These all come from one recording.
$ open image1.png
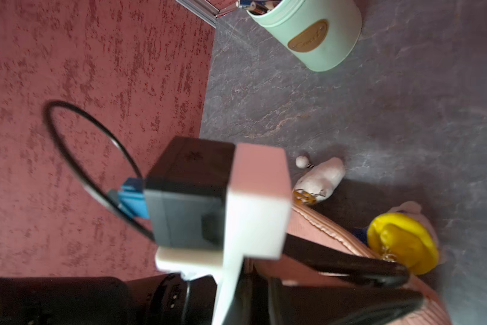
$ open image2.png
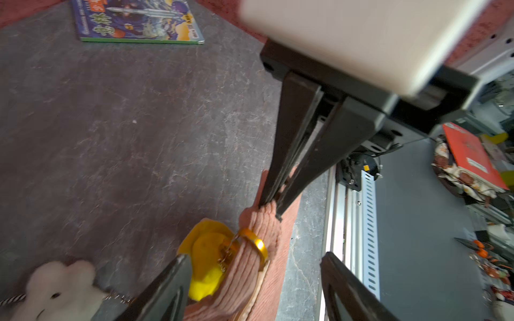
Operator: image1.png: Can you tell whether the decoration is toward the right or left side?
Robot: Right
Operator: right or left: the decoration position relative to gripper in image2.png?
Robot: Left
